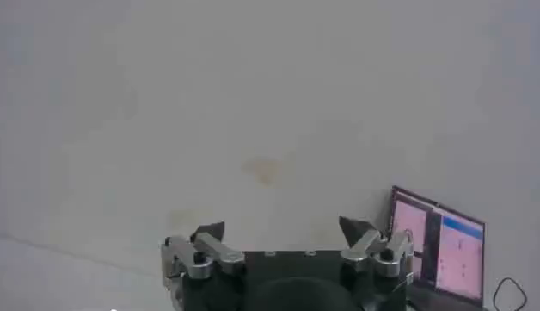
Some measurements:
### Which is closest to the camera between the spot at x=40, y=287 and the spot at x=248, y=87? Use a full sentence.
Of the spot at x=248, y=87 and the spot at x=40, y=287, the one nearer the lens is the spot at x=40, y=287.

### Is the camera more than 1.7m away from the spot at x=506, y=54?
Nope

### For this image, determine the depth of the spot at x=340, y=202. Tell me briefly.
The spot at x=340, y=202 lies at roughly 0.748m from the camera.

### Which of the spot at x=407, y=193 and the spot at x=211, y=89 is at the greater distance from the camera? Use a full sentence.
Of the two, the spot at x=407, y=193 and the spot at x=211, y=89, the farther is the spot at x=407, y=193.

